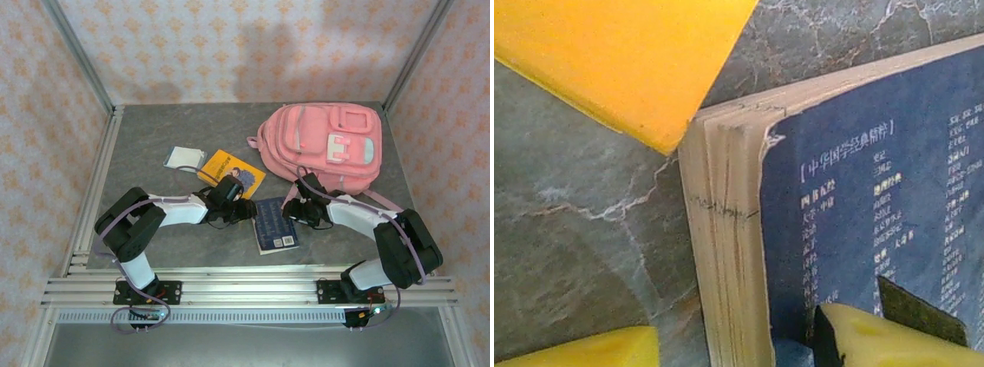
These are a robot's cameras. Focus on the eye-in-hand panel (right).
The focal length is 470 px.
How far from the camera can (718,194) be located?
8.0 cm

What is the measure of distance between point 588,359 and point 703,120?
4.2 centimetres

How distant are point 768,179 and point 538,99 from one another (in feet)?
0.123

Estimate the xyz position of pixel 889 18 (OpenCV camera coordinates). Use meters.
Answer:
(0.038, -0.041, 0.114)

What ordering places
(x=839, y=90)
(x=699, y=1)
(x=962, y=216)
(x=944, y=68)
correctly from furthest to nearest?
1. (x=962, y=216)
2. (x=944, y=68)
3. (x=839, y=90)
4. (x=699, y=1)

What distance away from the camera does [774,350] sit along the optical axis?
0.287 ft

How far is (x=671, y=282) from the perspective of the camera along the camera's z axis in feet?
0.309

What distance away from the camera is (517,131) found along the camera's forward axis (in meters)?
0.068

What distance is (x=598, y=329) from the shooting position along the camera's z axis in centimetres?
8.6

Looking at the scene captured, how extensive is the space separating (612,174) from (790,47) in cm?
4.6

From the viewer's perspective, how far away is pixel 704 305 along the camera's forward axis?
0.099 meters

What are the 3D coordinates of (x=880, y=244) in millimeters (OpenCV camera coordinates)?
(32, 14, 105)

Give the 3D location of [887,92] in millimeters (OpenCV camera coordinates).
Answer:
(30, -18, 92)

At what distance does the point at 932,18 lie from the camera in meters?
0.125

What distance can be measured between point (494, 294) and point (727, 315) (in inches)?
1.66

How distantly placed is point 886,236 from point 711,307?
4.3 centimetres

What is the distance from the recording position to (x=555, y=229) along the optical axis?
0.250 ft

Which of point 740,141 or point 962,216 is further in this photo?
point 962,216

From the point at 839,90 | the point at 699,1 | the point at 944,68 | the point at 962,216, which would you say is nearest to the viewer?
the point at 699,1

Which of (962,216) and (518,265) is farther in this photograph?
(962,216)

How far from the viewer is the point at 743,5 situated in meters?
0.066

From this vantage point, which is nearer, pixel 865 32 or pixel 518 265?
pixel 518 265
